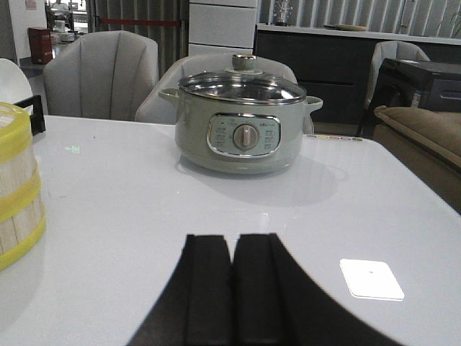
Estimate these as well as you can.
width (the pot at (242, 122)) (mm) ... 243
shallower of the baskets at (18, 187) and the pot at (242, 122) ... baskets
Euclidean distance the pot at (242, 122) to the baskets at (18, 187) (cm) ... 31.7
